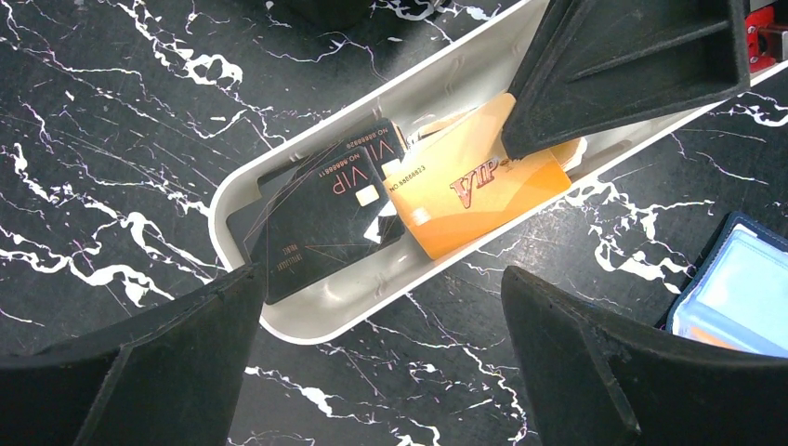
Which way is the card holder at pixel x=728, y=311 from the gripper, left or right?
right

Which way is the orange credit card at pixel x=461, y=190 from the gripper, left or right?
right

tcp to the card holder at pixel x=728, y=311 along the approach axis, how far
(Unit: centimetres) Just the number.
4.8

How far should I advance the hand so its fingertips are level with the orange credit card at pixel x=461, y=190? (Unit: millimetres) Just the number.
73

